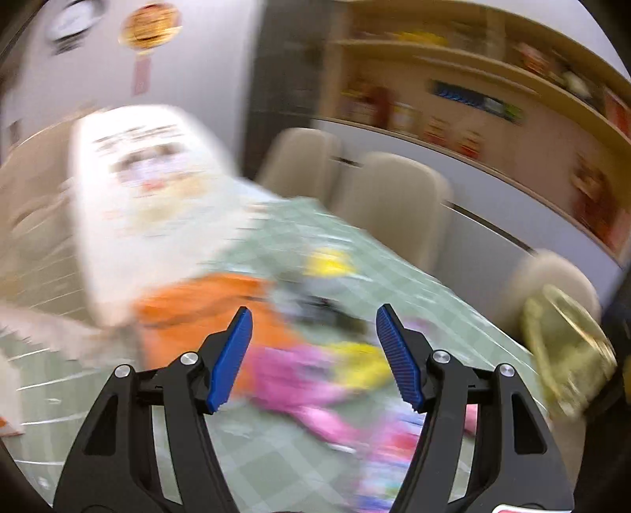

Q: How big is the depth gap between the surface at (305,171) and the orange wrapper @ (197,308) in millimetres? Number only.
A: 961
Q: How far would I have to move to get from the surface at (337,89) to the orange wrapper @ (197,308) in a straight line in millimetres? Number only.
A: 1339
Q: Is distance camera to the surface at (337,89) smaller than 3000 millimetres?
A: yes
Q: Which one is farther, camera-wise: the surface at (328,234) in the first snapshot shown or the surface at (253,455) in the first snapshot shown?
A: surface at (328,234) in the first snapshot shown
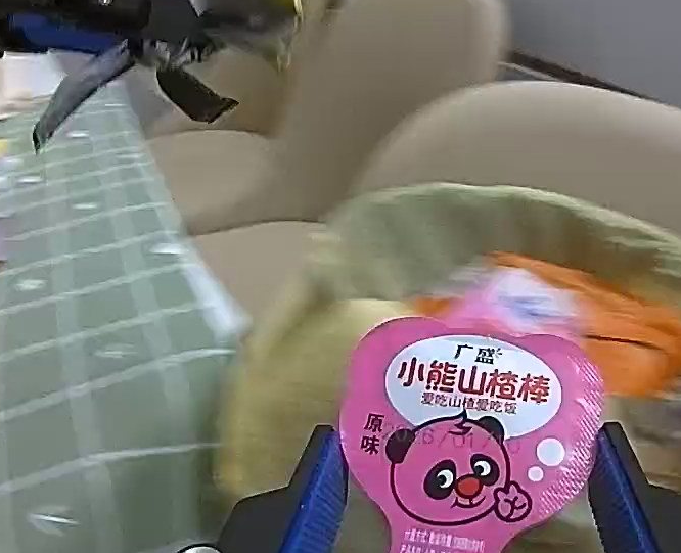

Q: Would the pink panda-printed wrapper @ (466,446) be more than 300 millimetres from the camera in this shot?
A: no
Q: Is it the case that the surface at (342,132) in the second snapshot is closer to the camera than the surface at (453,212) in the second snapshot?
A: no
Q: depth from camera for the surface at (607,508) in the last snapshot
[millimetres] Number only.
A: 94
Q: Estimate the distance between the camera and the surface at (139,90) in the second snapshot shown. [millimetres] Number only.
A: 2174
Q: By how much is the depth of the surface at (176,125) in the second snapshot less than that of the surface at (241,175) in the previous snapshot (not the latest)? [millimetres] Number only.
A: 298
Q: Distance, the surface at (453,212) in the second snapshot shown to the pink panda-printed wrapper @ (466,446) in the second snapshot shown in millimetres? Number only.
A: 257
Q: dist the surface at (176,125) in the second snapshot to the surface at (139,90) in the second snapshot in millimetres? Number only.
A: 739
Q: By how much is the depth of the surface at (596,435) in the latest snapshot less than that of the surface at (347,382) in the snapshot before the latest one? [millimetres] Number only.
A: 78
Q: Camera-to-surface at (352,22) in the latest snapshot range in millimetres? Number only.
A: 1000
